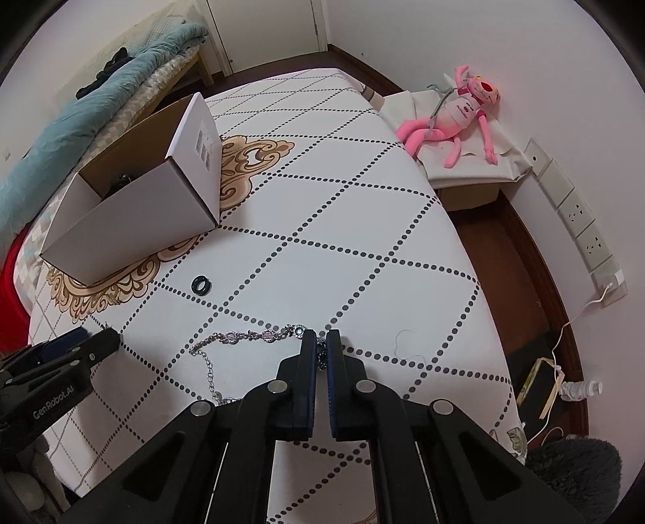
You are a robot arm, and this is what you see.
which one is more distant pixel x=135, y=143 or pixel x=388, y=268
pixel x=135, y=143

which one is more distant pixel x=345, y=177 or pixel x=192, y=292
pixel x=345, y=177

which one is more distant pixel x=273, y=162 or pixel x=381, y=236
pixel x=273, y=162

